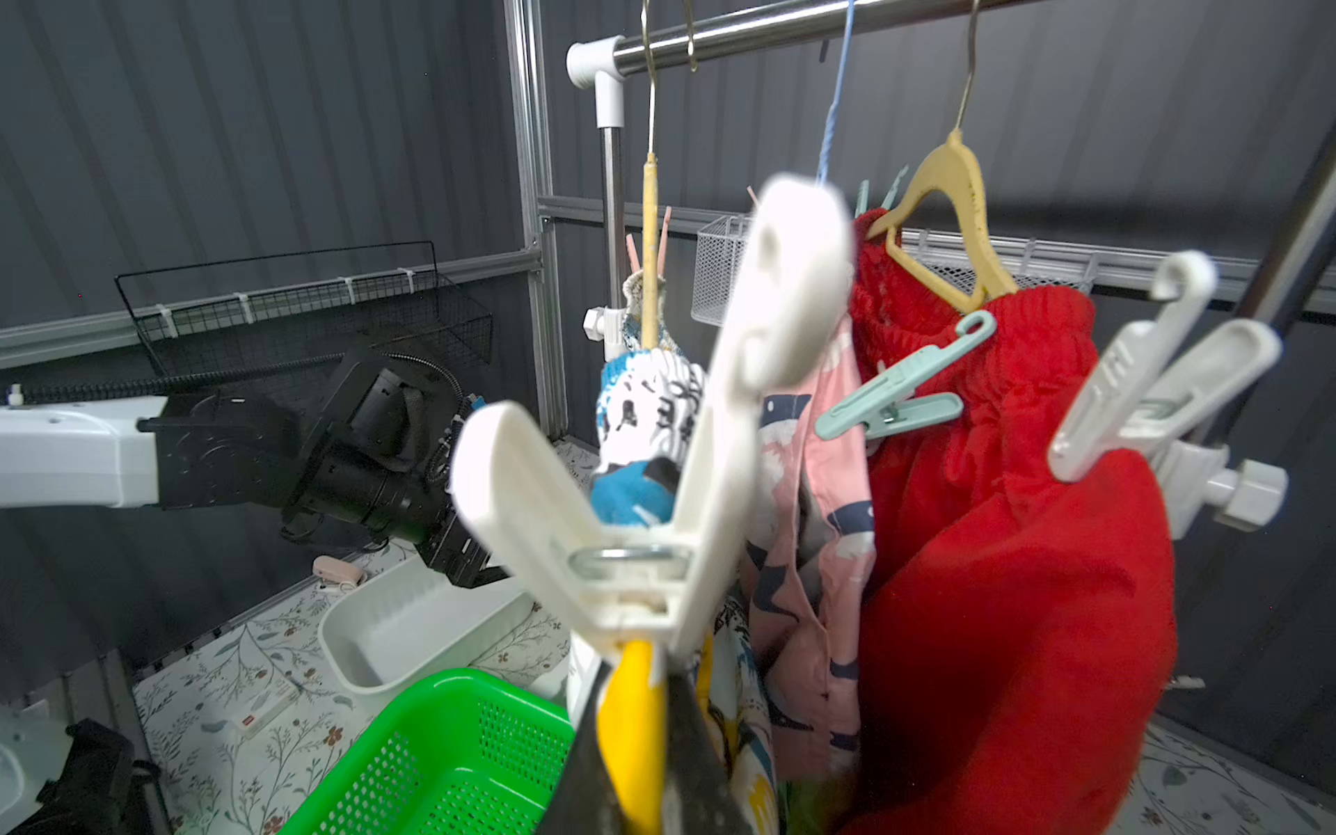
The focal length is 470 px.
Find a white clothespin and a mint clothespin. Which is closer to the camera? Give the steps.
White clothespin: at (1138, 404), depth ≈ 13.9 cm
Mint clothespin: at (884, 404), depth ≈ 20.5 cm
Comparison: 13.9 < 20.5
Answer: white clothespin
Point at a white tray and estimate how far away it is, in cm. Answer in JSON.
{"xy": [410, 627], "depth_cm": 62.0}
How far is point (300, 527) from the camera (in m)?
0.348
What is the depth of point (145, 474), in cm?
28.0
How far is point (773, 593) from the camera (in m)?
0.233
